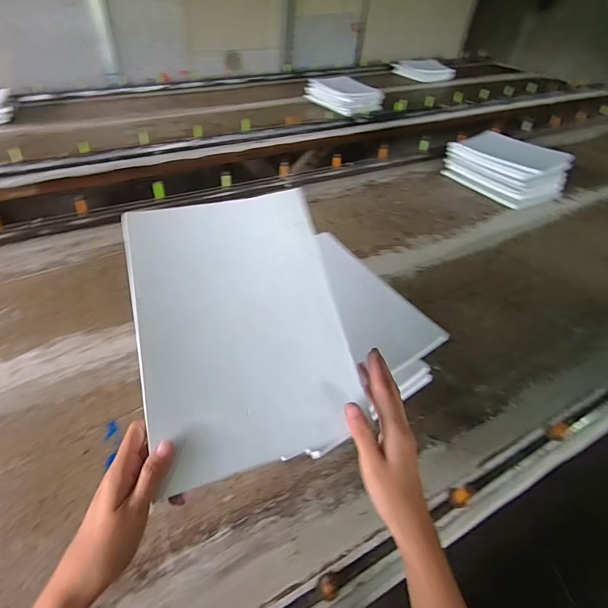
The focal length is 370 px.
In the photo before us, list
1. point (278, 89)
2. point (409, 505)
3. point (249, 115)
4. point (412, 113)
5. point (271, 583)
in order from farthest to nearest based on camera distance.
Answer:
point (278, 89), point (412, 113), point (249, 115), point (271, 583), point (409, 505)

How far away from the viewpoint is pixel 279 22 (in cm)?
220.4

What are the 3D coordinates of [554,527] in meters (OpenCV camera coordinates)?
(0.782, 0.696, 1.279)

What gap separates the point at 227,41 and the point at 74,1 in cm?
80.6

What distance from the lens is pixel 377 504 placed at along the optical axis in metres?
0.331

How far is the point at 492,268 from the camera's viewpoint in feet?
2.949

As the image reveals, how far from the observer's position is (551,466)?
55.7cm

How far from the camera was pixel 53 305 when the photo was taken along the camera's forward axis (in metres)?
0.691

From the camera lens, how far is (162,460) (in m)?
0.298

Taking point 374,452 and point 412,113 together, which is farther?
point 412,113

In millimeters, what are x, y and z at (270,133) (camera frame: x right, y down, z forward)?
(-135, -665, 1389)

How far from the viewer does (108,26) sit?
70.53 inches

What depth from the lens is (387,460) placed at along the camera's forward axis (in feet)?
1.088

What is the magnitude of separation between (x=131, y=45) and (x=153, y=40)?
0.122 m

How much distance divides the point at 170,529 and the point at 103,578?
218 mm

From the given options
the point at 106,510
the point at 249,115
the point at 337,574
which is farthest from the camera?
the point at 249,115

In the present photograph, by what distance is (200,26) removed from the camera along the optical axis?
6.417 ft

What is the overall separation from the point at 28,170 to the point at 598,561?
6.939 ft

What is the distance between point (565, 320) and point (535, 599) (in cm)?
104.0

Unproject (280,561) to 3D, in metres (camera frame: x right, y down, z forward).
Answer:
(-0.030, 0.300, 0.457)

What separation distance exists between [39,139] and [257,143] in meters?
0.795

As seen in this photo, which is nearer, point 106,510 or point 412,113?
point 106,510

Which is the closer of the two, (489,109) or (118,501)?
(118,501)
